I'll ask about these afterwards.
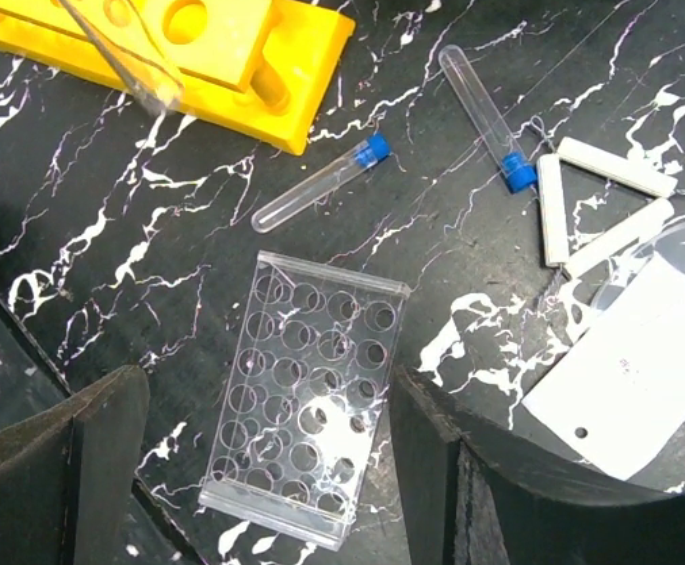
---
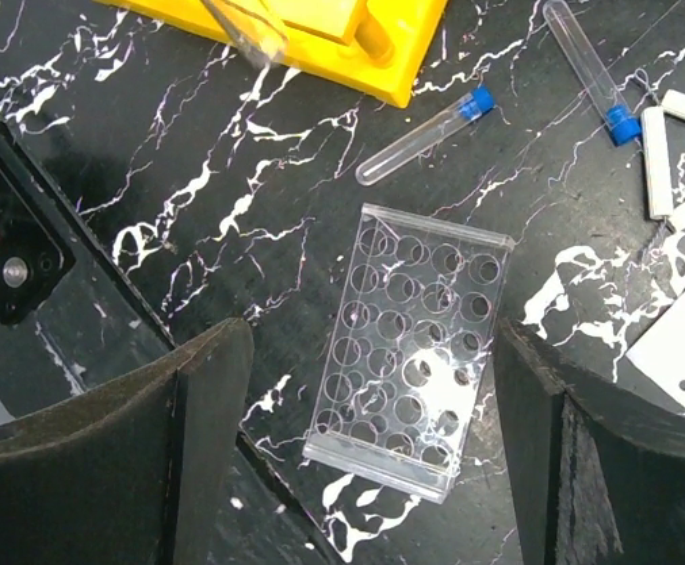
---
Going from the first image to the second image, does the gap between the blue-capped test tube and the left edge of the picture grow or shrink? Grow
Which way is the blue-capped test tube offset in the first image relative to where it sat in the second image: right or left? Left
